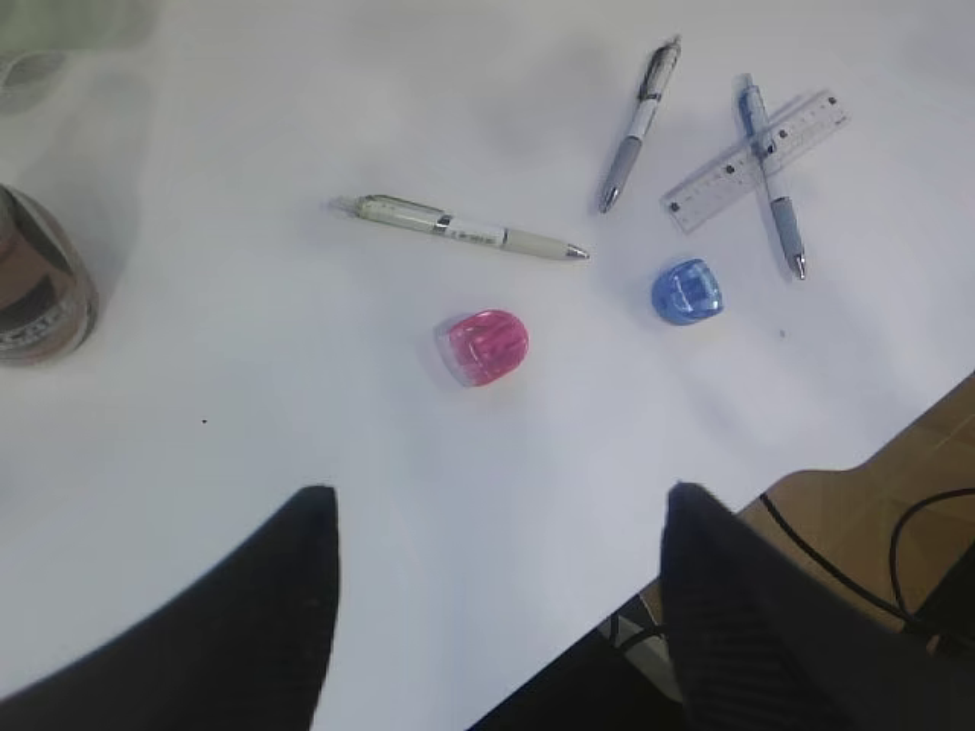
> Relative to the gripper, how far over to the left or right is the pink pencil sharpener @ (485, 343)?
0.6 centimetres left.
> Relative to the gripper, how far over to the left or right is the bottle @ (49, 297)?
17.0 centimetres left.
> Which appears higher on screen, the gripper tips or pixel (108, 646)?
The gripper tips.
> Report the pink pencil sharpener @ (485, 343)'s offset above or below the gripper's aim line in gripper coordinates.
7.3 centimetres down.
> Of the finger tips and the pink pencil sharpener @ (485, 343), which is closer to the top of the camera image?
The pink pencil sharpener @ (485, 343).
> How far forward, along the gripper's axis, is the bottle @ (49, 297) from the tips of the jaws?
17.1 centimetres.
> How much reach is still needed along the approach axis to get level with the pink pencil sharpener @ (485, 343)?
27.4 centimetres.
